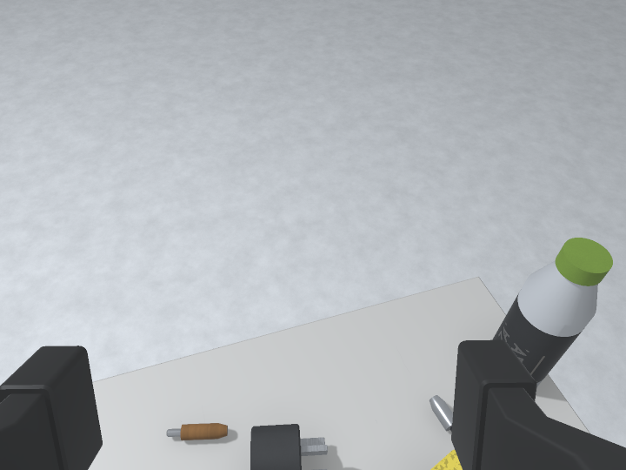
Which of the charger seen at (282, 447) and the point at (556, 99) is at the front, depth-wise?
Of the point at (556, 99) and the charger seen at (282, 447), the one nearer the lens is the charger seen at (282, 447).

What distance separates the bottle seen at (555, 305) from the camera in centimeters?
Measured from the camera, the bottle seen at (555, 305) is 32.6cm away.

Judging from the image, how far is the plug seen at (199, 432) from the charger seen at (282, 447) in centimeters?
The charger seen at (282, 447) lies at a distance from the plug seen at (199, 432) of about 7.1cm.

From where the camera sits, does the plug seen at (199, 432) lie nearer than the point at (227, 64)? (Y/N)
Y

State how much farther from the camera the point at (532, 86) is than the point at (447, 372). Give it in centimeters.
Relative to the point at (447, 372), the point at (532, 86) is further back by 170.7cm.

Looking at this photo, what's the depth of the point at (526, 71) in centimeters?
The point at (526, 71) appears at a camera distance of 220.6cm.

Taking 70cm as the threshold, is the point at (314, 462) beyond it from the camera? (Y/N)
N

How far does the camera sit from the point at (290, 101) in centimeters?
The point at (290, 101) lies at roughly 198.2cm from the camera.

